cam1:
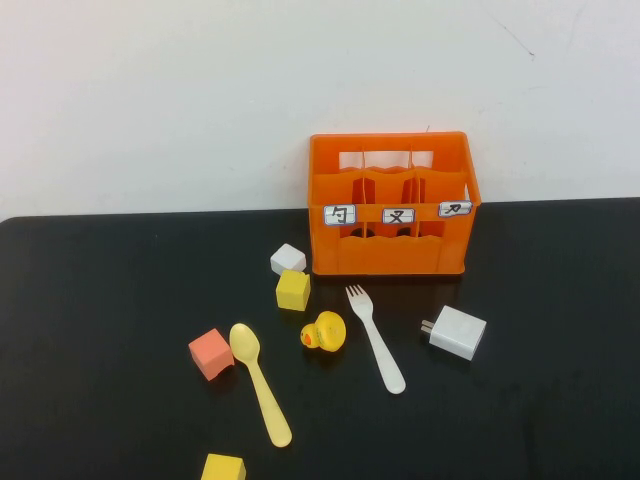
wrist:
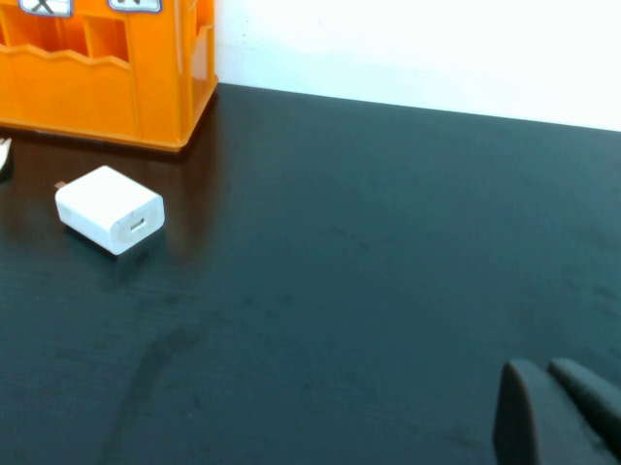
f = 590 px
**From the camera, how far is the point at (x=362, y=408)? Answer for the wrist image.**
~33.1 centimetres.

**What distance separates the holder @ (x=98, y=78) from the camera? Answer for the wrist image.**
~45.7 centimetres.

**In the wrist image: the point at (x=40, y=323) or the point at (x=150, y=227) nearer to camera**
The point at (x=40, y=323).

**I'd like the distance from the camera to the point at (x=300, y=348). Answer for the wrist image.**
~35.7 centimetres.

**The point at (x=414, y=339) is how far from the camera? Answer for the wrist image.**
~37.2 centimetres.

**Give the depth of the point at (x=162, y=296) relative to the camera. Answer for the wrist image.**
~37.6 centimetres.

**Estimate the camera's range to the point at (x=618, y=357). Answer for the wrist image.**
~37.8 centimetres.

